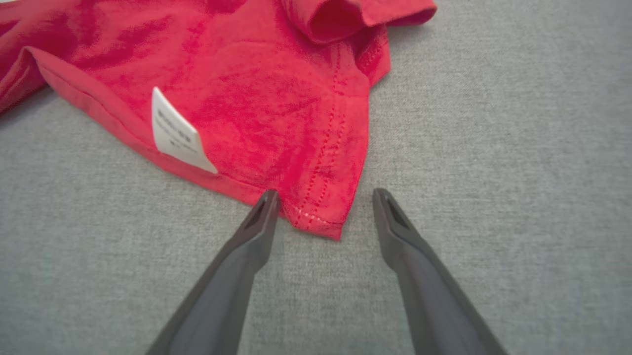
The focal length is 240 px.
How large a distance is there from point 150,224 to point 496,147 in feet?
0.518

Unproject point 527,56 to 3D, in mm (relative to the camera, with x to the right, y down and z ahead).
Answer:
(112, -64, 124)

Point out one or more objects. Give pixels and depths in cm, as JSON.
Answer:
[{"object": "care label", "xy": [177, 133], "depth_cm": 8.3}]

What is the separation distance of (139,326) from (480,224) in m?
0.146

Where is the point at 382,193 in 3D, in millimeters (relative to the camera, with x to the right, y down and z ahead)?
(27, 6, 99)

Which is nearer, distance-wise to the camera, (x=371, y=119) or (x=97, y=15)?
(x=371, y=119)

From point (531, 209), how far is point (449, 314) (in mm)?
67

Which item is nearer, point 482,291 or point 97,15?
point 482,291

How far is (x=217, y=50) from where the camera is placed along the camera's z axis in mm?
122

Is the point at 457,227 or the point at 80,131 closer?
the point at 457,227

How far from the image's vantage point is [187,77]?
0.425 ft

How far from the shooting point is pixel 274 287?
0.097 meters

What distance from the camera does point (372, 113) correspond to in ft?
0.383

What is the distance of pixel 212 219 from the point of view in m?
0.107

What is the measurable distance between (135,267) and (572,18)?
27.4cm

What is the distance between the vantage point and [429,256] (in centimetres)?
7.3

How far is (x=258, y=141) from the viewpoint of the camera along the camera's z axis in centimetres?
10.5

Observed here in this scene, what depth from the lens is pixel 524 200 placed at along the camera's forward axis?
95 millimetres
